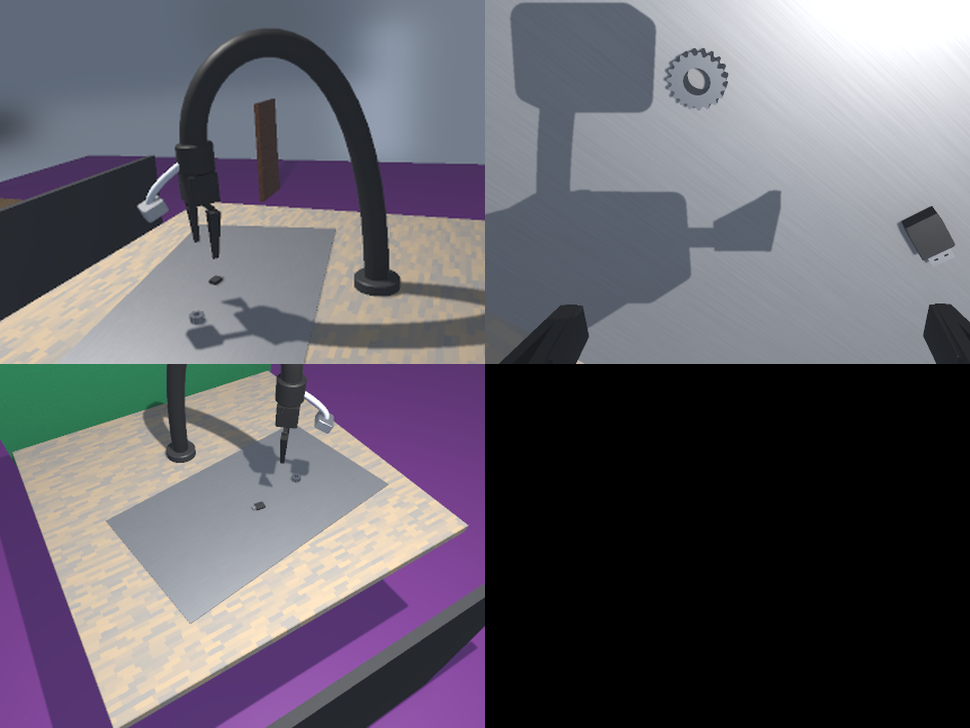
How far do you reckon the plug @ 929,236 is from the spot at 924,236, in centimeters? 0.3
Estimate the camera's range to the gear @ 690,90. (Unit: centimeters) 20.1
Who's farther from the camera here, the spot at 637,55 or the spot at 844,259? spot at 844,259
